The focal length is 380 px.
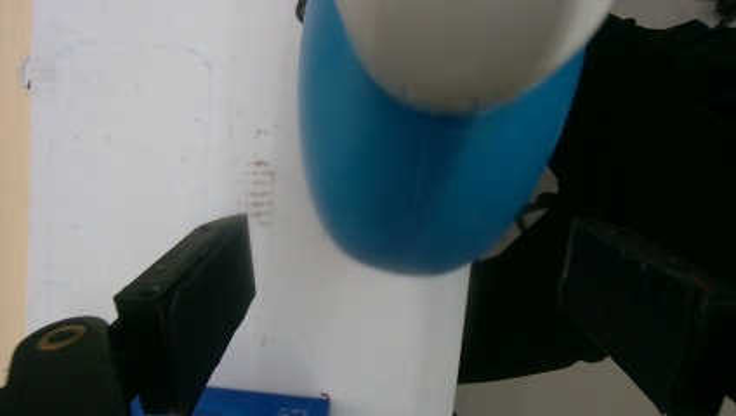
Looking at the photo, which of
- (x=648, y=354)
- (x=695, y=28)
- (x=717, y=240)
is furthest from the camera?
(x=695, y=28)

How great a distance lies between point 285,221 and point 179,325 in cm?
35.7

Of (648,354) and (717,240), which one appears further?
(717,240)

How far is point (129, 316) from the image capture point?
0.203 ft

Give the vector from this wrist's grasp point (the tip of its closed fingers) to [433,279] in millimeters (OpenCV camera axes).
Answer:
(62, 72, 306)

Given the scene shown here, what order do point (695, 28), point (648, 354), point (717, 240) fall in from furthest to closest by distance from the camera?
point (695, 28) → point (717, 240) → point (648, 354)

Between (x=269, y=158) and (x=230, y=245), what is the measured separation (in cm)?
34.2

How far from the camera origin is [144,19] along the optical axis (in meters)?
0.408

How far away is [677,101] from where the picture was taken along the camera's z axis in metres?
0.381

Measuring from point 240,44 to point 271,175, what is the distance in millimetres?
146

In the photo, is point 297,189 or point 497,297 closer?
point 297,189

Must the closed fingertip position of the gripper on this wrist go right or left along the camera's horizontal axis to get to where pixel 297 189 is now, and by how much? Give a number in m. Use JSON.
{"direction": "left", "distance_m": 0.087}

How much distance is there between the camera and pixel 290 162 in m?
0.413

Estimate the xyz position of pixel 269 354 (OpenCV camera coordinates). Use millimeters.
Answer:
(-113, 167, 430)

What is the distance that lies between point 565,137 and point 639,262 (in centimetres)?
49.9

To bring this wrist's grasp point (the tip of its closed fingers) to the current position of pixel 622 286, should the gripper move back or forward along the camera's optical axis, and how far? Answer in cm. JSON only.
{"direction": "back", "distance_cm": 3.8}

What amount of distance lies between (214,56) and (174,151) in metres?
0.114

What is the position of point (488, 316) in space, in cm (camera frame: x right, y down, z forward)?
(17.5, 15.7, 54.9)

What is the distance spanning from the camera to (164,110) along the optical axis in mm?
413

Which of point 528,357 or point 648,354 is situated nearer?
point 648,354

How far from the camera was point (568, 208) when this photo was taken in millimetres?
511

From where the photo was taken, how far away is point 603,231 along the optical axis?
0.274 feet

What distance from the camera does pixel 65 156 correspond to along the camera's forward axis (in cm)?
42.1

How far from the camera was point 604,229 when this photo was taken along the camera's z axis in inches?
3.33

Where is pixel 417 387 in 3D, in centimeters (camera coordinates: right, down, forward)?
(5.6, 20.4, 42.9)

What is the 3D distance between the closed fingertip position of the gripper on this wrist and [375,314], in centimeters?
33.0
